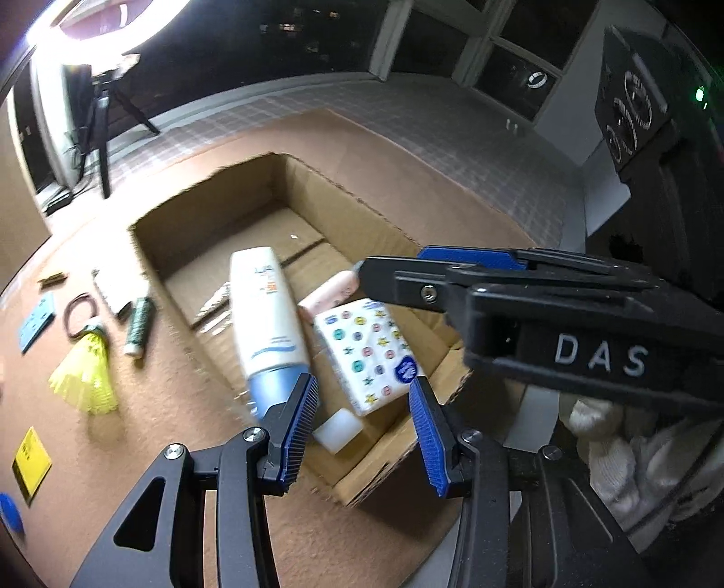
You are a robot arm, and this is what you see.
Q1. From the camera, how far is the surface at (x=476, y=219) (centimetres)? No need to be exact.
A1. 36

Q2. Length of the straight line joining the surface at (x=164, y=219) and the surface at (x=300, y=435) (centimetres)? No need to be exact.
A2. 23

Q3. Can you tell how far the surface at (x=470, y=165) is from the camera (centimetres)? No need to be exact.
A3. 46

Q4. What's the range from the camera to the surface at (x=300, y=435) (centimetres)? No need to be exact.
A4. 8

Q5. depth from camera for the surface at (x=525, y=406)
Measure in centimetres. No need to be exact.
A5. 25

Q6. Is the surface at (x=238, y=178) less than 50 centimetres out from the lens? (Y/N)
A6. Y

